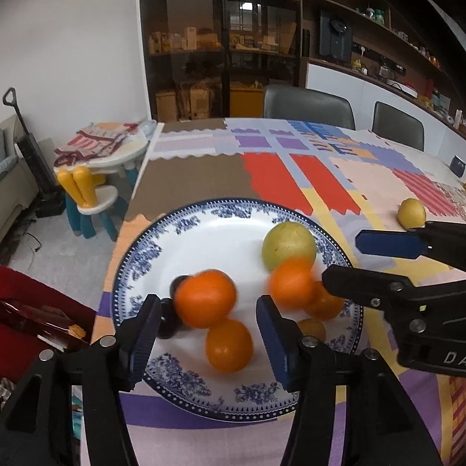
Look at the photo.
Of the orange at <206, 296> and the blue-and-white plate, the one sitting further away is the blue-and-white plate.
The estimated width of the orange at <206, 296> is 0.042 m.
